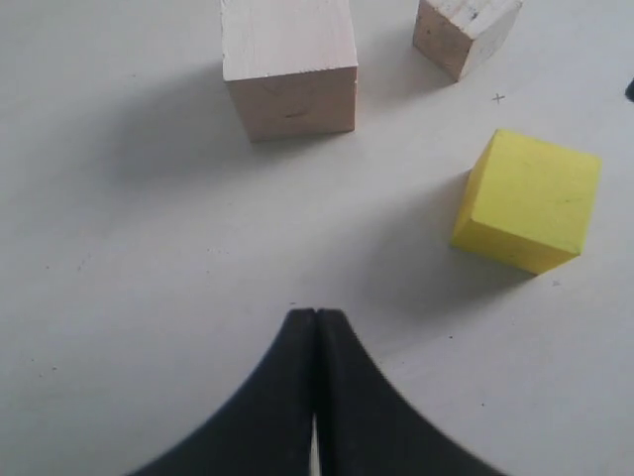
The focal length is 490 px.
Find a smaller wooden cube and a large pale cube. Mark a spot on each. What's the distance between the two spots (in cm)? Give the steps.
Smaller wooden cube: at (464, 32), depth ≈ 31.0 cm
Large pale cube: at (288, 65), depth ≈ 28.8 cm
Difference in the image plane ≈ 11.3 cm
Depth difference = 31.0 - 28.8 = 2.2 cm
Total distance = √(difference in the image plane² + depth difference²) = √(11.3² + 2.2²) = 11.5 cm
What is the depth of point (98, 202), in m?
0.35
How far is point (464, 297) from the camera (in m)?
0.31
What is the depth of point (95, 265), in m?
0.34
